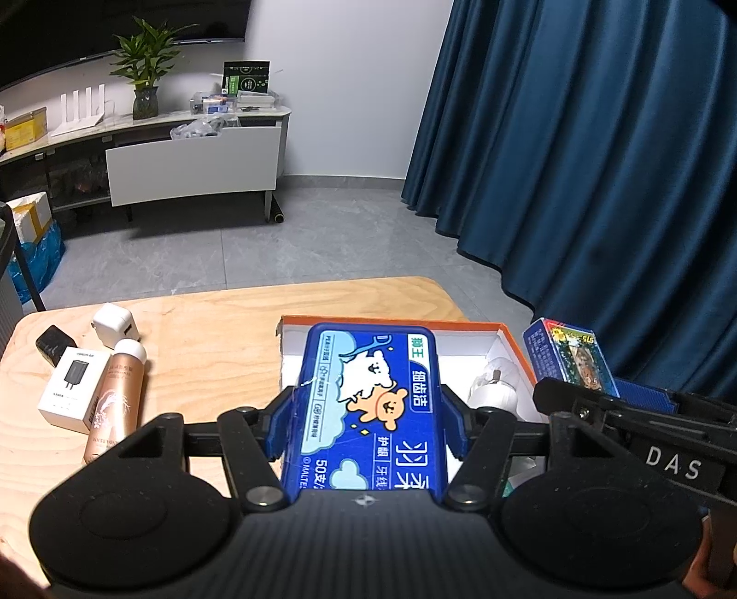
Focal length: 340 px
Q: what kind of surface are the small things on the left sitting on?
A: they're on a light wood-look tabletop.
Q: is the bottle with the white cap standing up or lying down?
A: it's lying down on its side.
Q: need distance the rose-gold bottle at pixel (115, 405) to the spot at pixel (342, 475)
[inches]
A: about 8.8 inches
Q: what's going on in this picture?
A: a black gripper is holding a blue pack with cartoon animals on it above an open box, with a few small items on the table and a room with a curtain and cabinet behind.
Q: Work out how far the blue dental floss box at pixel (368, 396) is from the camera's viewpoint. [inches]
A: about 5.1 inches
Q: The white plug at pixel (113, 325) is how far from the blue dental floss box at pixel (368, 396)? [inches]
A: about 10.8 inches
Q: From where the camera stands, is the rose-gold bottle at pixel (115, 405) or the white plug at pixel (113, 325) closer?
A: the rose-gold bottle
